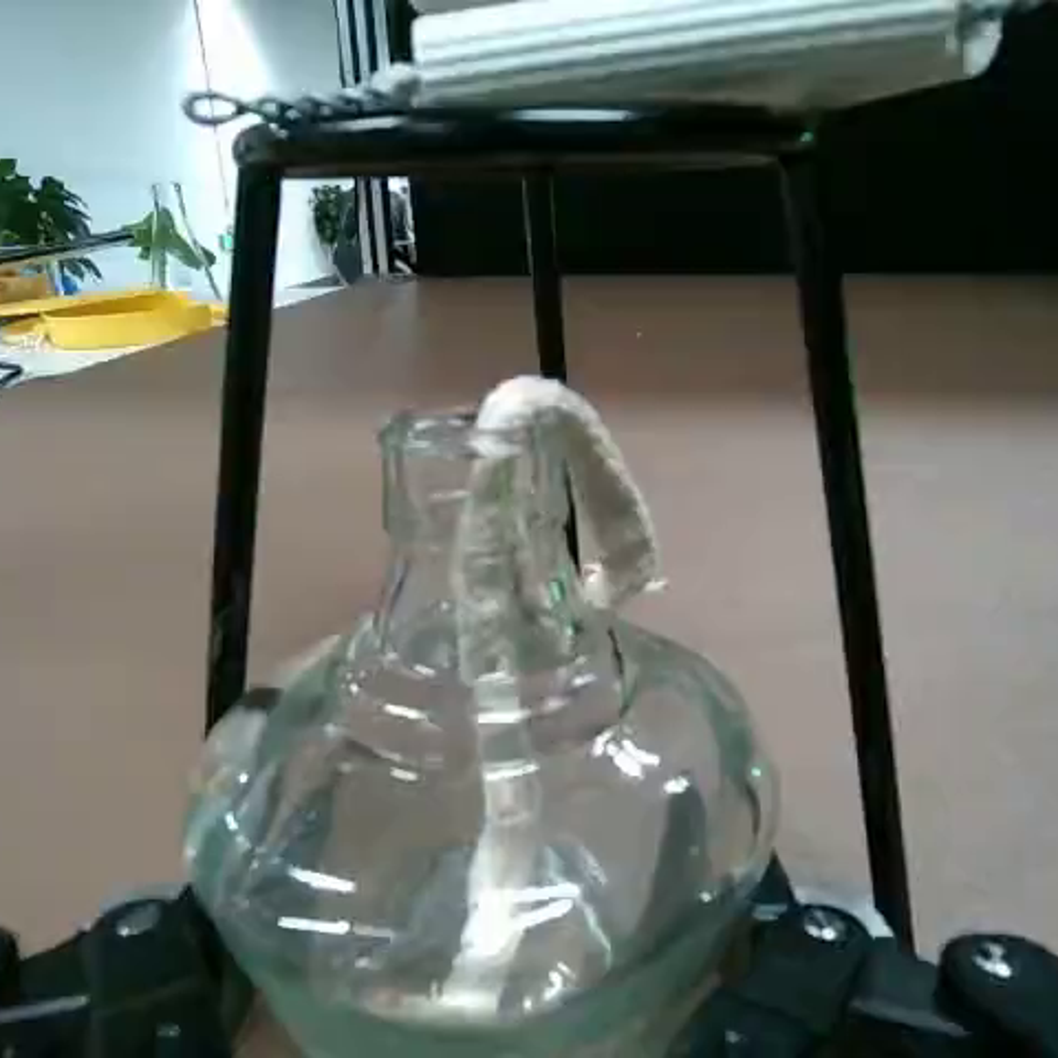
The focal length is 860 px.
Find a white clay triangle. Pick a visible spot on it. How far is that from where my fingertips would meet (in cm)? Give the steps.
Where the fingertips would meet: pixel (507, 818), depth: about 15.6 cm
White clay triangle: pixel (679, 45), depth: about 8.8 cm
Ahead = object depth - fingertip depth = 8.8 - 15.6 = -6.8 cm
Right of the fingertips: about 2.2 cm
Down from the fingertips: about -10.2 cm
Total distance = sqrt(ahead^2 + right^2 + down^2) = sqrt((-6.8)^2 + 2.2^2 + (-10.2)^2) = 12.5 cm
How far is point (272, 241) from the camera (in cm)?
9.8
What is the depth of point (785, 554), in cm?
29.6
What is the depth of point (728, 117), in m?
0.09
